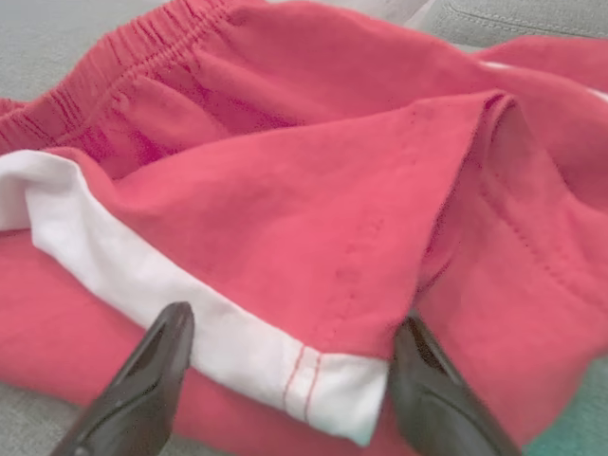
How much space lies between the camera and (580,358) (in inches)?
3.56

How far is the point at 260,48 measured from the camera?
0.432 ft

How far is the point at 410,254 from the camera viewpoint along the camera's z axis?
0.097 m

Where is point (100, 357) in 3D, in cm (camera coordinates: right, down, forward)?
(-4.9, 3.1, 10.8)

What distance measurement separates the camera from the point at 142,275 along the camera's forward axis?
109mm

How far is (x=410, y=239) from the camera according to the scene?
0.099m

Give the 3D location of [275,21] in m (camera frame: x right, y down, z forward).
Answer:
(-0.008, -0.055, 0.130)

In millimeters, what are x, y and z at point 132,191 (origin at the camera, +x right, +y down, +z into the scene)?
(-46, -10, 124)

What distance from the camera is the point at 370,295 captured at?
9.5cm

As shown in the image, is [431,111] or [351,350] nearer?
[351,350]

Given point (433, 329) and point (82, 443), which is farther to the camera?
point (433, 329)

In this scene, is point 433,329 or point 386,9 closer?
point 433,329

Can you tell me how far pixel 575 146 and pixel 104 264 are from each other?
0.116m

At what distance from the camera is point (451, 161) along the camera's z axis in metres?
0.105

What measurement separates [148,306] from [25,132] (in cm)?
7.9

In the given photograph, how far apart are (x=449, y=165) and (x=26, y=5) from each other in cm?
42.0

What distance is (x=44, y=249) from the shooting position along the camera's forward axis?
0.131m

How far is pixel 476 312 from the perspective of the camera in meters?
0.102

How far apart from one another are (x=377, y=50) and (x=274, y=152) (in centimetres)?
3.7

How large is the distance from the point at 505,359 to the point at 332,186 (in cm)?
5.4

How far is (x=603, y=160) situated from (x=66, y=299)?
0.136 meters

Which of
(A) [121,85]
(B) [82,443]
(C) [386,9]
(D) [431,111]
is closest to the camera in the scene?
(B) [82,443]

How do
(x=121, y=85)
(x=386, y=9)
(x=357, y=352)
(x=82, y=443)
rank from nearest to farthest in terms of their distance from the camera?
(x=82, y=443)
(x=357, y=352)
(x=121, y=85)
(x=386, y=9)
